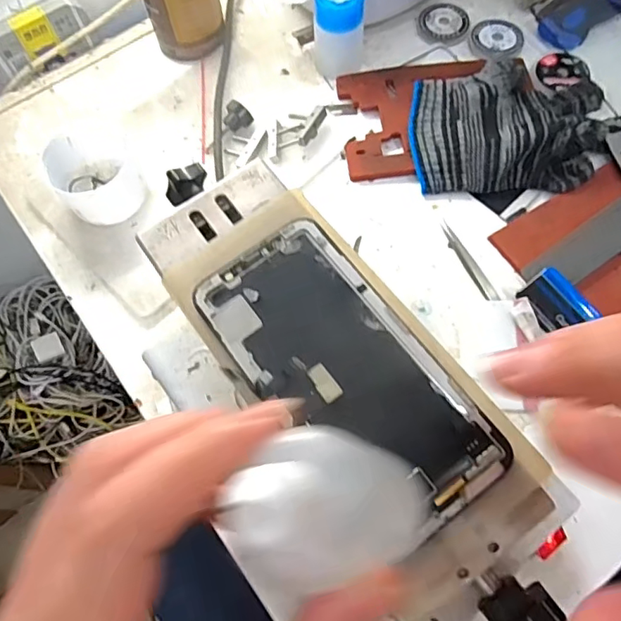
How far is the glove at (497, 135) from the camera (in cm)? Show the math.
Opposite edges: (408, 126), (611, 126)
True size ≈ 16.6 cm
Size in the image = 611 - 408 = 203 px
Focal length ≈ 530 px
Depth = focal length * true size / size in the image = 530 * 16.6 / 203 = 43.3 cm
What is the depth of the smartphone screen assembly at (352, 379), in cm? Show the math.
Opposite edges: (240, 258), (463, 510)
True size ≈ 14.1 cm
Size in the image = sqrt((463 - 240)^2 + (510 - 258)^2) = 337 px
Depth = focal length * true size / size in the image = 530 * 14.1 / 337 = 22.2 cm
